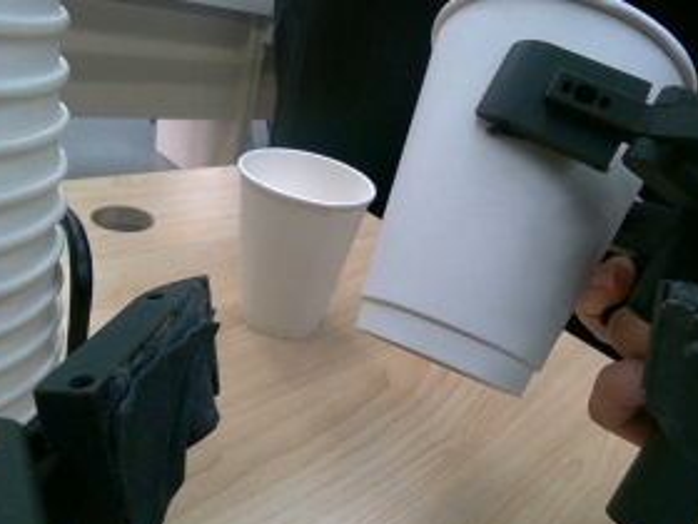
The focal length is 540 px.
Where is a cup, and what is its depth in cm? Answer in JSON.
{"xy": [290, 278], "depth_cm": 34.7}
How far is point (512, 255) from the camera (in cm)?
15.0
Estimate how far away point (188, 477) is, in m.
0.263
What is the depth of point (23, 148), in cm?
14.1
